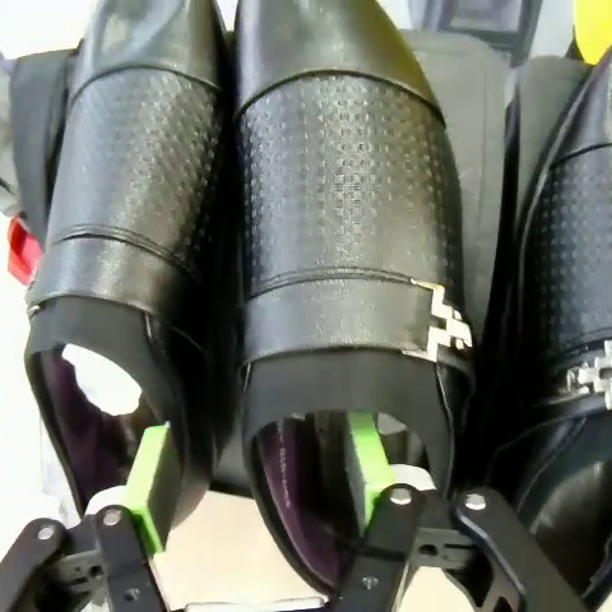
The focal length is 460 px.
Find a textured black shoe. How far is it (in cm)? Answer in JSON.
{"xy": [356, 328], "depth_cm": 12.9}
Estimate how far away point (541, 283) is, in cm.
16.0
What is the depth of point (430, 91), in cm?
15.2
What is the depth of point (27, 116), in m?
0.56
